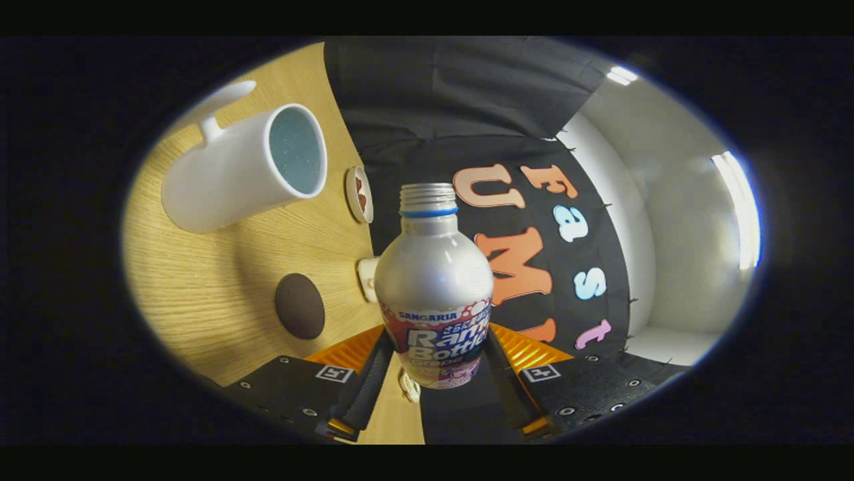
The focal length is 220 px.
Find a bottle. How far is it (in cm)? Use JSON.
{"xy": [434, 271], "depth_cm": 9.5}
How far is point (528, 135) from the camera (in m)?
0.859
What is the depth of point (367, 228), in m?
0.706
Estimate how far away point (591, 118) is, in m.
1.173
